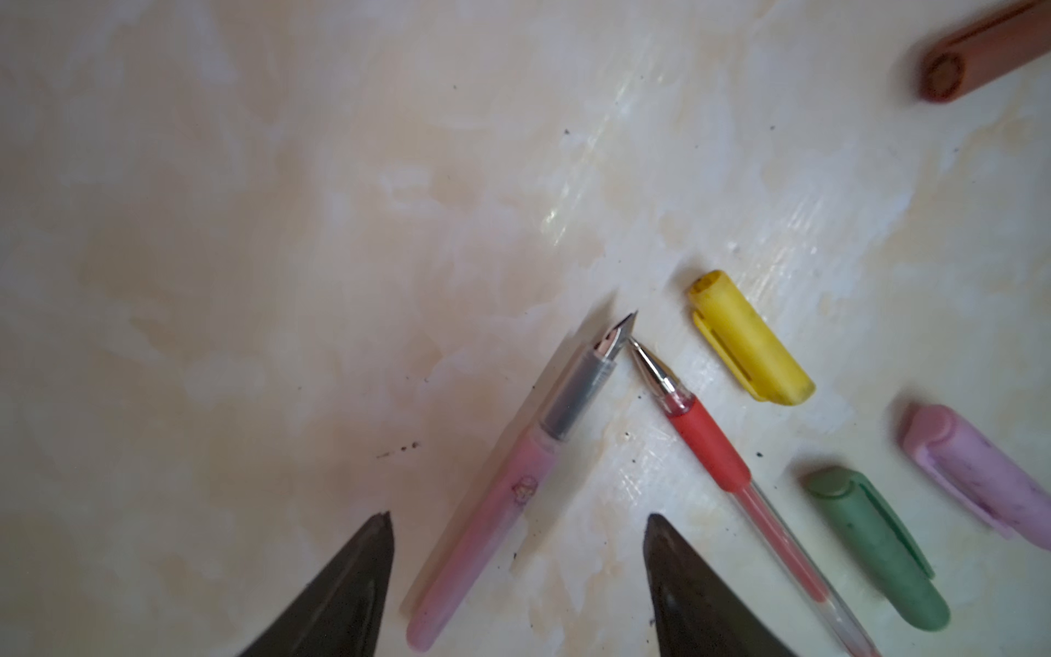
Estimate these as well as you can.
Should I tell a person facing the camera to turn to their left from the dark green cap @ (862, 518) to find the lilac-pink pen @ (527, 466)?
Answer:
no
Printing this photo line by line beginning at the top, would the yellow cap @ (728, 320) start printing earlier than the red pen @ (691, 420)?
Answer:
yes
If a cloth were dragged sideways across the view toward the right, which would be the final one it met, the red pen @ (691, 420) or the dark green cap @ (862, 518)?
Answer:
the dark green cap
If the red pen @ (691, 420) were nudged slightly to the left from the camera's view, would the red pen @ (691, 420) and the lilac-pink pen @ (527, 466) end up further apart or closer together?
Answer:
closer together
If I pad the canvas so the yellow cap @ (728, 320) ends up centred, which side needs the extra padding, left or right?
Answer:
right
